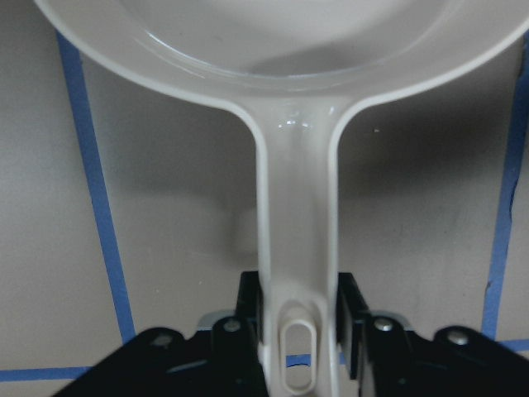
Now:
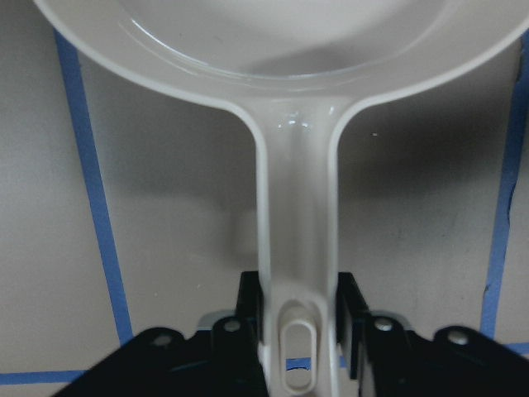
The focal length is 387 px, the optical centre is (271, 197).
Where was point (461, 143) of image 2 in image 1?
[463, 139]
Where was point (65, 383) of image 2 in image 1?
[68, 380]
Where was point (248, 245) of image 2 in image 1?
[249, 242]
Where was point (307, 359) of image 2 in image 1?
[309, 356]
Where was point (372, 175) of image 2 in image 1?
[373, 172]
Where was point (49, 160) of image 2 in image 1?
[50, 157]
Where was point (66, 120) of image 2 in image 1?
[67, 117]
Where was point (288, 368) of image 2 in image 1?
[289, 365]
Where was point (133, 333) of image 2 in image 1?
[135, 330]
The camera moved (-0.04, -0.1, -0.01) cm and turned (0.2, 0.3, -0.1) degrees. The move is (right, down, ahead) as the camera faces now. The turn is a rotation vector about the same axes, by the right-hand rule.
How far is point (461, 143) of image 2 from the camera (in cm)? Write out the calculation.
In image 1: (463, 139)
Lens distortion: small
With the camera's turn undone = (463, 139) rotated by (-0.2, -0.3, 0.1) degrees = (460, 141)
Disparity in y = 141 − 143 = -2 px, too small to triangulate
Depth ≈ 21.6 cm
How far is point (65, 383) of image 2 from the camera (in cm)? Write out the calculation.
In image 1: (68, 380)
Lens distortion: small
With the camera's turn undone = (68, 380) rotated by (-0.2, -0.3, 0.1) degrees = (65, 382)
Disparity in y = 382 − 383 = -1 px, too small to triangulate
Depth ≈ 26.0 cm
